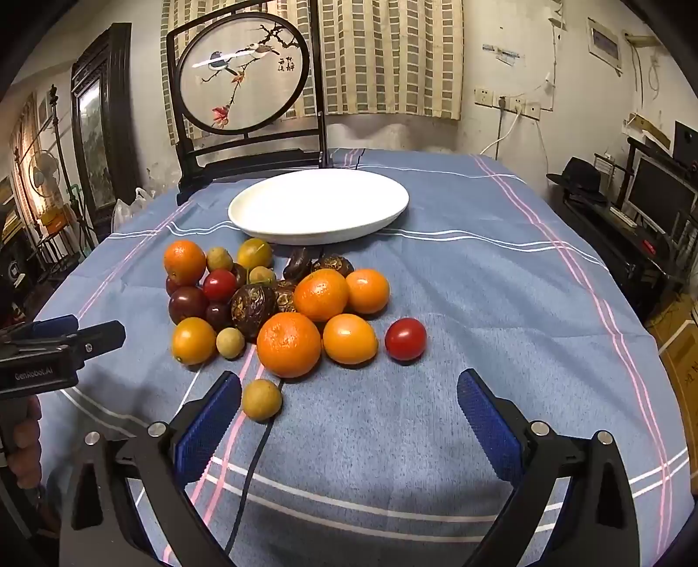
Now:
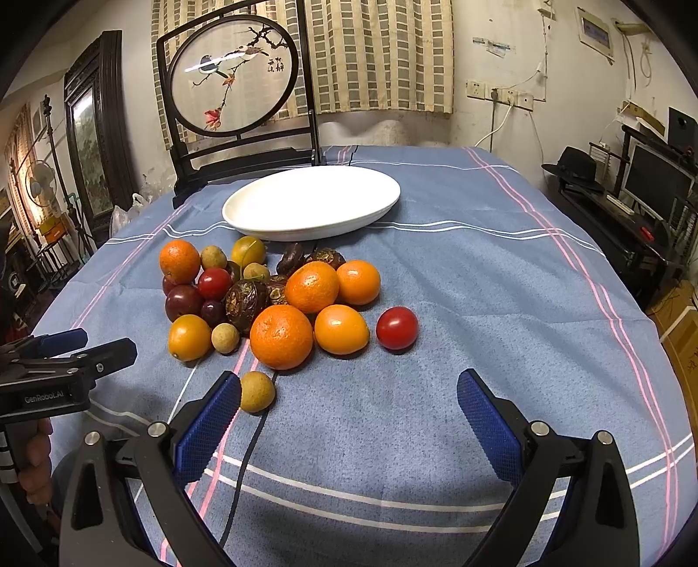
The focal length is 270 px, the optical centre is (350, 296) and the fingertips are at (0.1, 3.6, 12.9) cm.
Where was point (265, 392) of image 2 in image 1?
[272, 401]
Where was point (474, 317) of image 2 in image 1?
[481, 330]
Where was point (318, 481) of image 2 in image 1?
[325, 491]
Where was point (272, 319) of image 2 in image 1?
[280, 327]
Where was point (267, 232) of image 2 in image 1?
[274, 235]
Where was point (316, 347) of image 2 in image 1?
[323, 356]
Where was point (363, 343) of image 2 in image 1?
[371, 353]
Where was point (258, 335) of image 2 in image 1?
[265, 342]
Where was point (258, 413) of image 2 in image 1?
[264, 421]
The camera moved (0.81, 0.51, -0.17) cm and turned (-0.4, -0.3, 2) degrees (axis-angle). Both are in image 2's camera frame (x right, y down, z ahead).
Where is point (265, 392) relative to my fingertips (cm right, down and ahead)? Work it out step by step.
Match in image 1: (272, 401)
Lens distortion: too large to triangulate
Estimated depth ≈ 15.5 cm
Right of the camera ≈ -5.3 cm
Down from the camera ≈ 6.0 cm
From the fingertips = (right, down, depth) - fingertips = (-5.3, 6.0, 15.5) - (0.1, 3.6, 12.9) = (-5.4, 2.4, 2.6) cm
Would the fingertips close on that exact spot? no
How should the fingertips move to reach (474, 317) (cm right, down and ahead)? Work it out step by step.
Match in image 1: (481, 330)
Lens distortion: too large to triangulate
Estimated depth ≈ 20.5 cm
Right of the camera ≈ 10.3 cm
Down from the camera ≈ 1.7 cm
From the fingertips = (right, down, depth) - fingertips = (10.3, 1.7, 20.5) - (0.1, 3.6, 12.9) = (10.2, -1.9, 7.6) cm
Would the fingertips close on that exact spot? no
